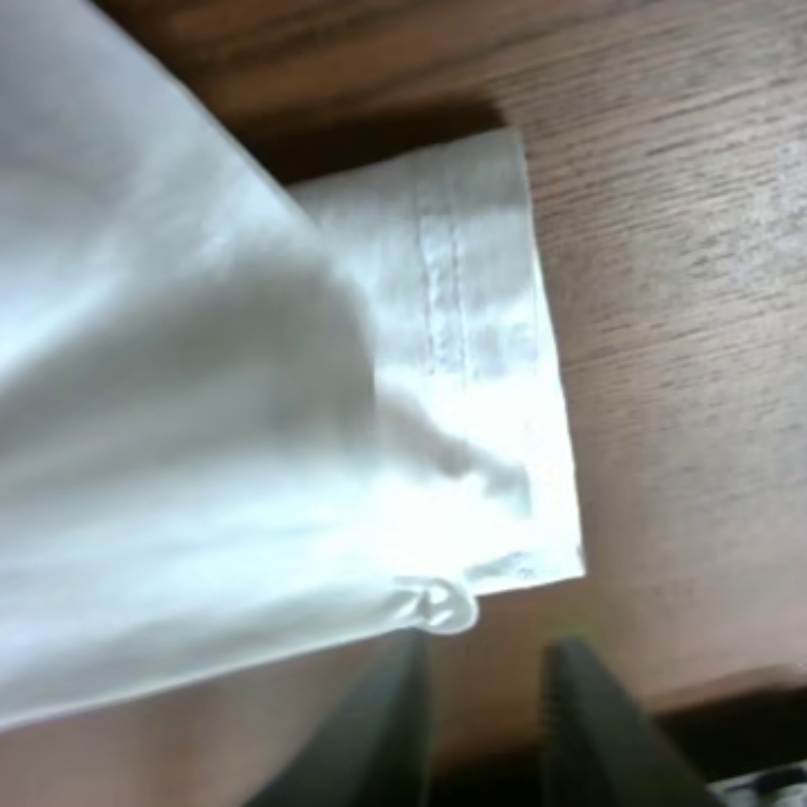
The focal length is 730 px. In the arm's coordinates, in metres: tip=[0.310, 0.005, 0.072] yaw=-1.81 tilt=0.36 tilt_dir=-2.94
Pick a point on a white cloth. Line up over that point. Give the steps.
White cloth: pixel (171, 429)
Spot straight below the gripper: (426, 321)
Offset right in the picture ≈ -0.061 m
Offset up in the picture ≈ -0.030 m
Picture right, in the arm's axes = (cos(yaw), sin(yaw)) = (cos(-1.81), sin(-1.81)) = (-0.237, -0.972)
Picture up, in the arm's axes = (-sin(yaw), cos(yaw)) = (0.972, -0.237)
Move = offset right × picture right + offset up × picture up = -0.061 × (-0.237, -0.972) + (-0.030) × (0.972, -0.237) = (-0.015, 0.066) m
Target = tip + move = (0.310, 0.005) + (-0.015, 0.066) = (0.295, 0.071) m
Distance to move = √((-0.015)² + 0.066²) = 0.068 m
Lined up before moving (within 0.02 m)? 0.068 ≥ 0.02, so no
